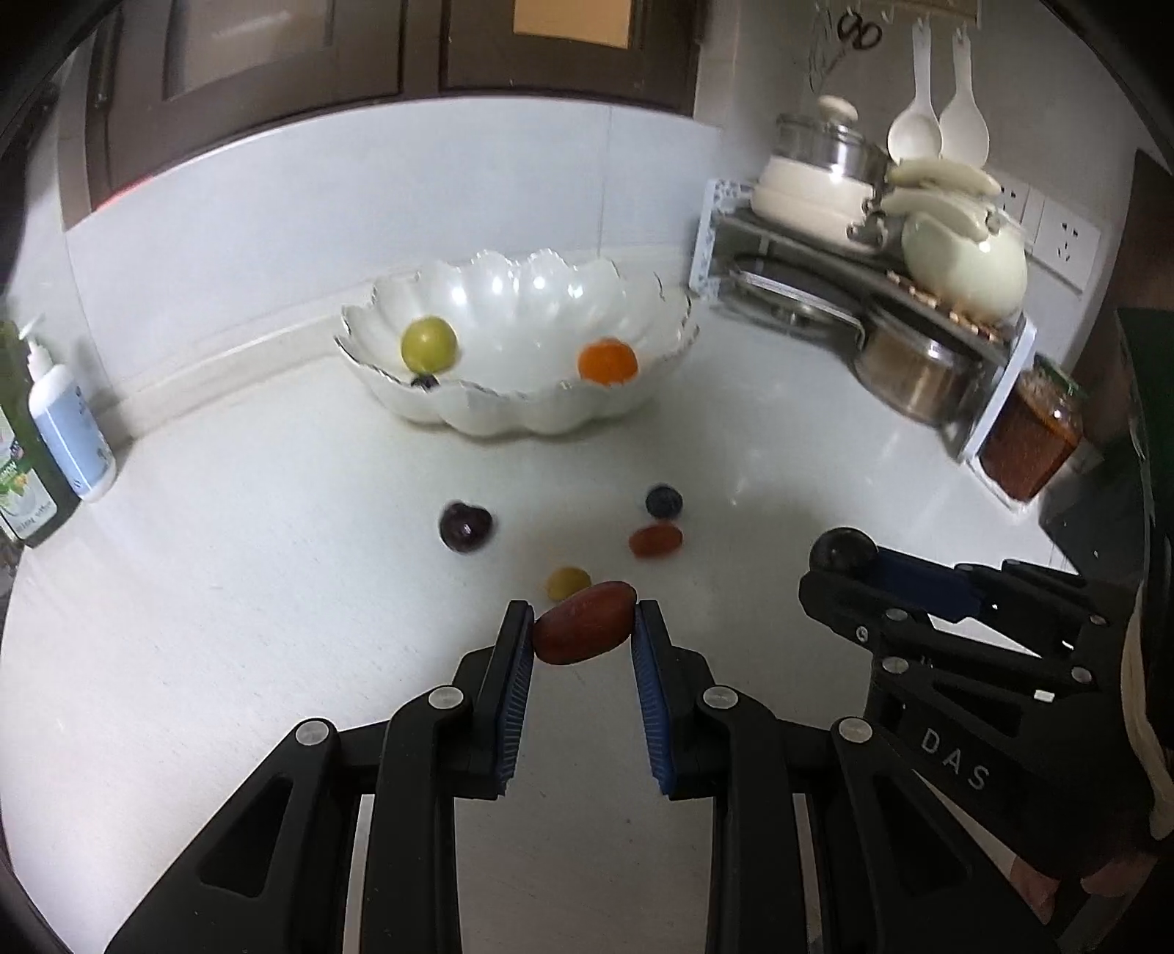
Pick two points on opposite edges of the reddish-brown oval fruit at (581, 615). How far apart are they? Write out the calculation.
Real span ≈ 1.8 cm
Opposite edges: (573, 593), (598, 655)
Span in the image = √((598 − 573)² + (655 − 593)²) = 67 px
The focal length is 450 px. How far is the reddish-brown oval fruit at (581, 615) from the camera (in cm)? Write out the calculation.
Distance from the camera = focal length × real span / span in the image = 450 × 1.8 / 67 = 12.1 cm
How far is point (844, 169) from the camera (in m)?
0.323
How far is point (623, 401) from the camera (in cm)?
28.8
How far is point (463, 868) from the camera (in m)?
0.130
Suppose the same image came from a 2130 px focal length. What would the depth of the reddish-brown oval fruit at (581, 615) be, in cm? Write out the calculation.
Distance from the camera = focal length × real span / span in the image = 2130 × 1.8 / 67 = 57.2 cm
